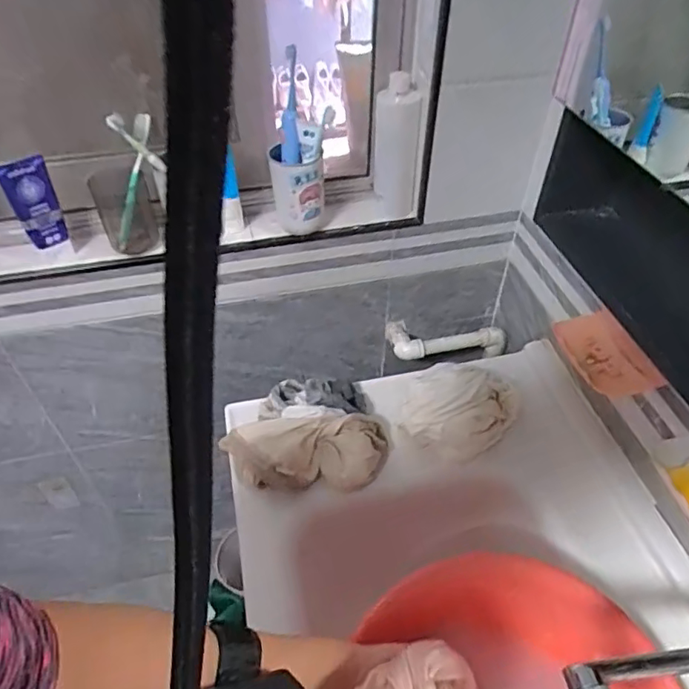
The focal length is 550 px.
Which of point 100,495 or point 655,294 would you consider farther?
point 100,495

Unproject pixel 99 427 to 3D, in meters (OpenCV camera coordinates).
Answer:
(-0.475, 0.161, 1.060)

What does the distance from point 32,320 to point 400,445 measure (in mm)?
598

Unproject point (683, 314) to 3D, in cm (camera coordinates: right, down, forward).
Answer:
(46.5, -4.2, 74.7)

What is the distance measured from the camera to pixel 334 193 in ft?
3.152

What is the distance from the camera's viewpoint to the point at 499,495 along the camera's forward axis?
76.4cm

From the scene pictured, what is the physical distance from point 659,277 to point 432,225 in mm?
348

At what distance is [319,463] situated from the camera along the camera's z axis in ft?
2.344

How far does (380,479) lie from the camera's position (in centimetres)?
75.7

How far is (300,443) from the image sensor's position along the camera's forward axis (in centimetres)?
71.5

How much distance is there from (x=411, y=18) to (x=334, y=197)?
0.305m

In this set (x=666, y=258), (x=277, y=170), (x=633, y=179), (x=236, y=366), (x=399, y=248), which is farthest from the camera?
(x=236, y=366)

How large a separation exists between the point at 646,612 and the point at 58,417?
970 mm

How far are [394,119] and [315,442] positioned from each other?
1.661 feet

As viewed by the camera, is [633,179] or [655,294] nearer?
[633,179]

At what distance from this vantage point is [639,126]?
2.915ft

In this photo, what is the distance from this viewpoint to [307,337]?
1021 millimetres

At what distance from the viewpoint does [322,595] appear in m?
0.734

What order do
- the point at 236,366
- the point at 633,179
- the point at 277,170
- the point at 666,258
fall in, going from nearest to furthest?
the point at 633,179, the point at 666,258, the point at 277,170, the point at 236,366

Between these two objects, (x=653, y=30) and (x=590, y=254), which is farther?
(x=653, y=30)

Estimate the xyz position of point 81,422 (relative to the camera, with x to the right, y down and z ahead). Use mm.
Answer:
(-500, 148, 1036)

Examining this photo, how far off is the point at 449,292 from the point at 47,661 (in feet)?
2.788

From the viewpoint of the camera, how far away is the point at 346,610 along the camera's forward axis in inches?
28.88
